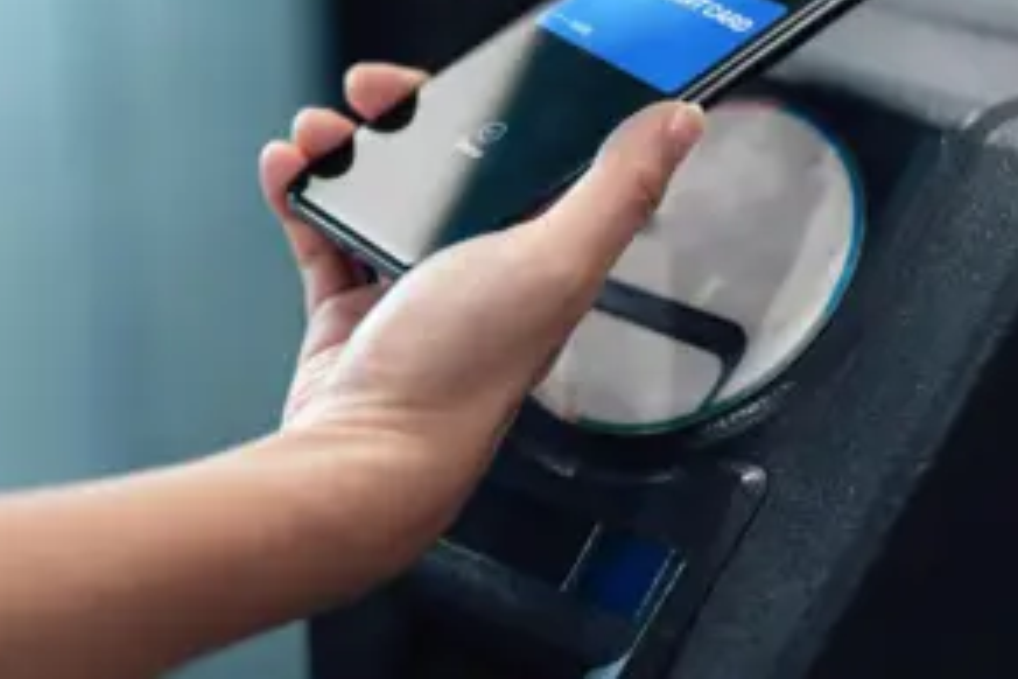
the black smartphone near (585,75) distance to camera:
36 inches
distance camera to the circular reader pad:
36 inches
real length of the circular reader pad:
3 inches
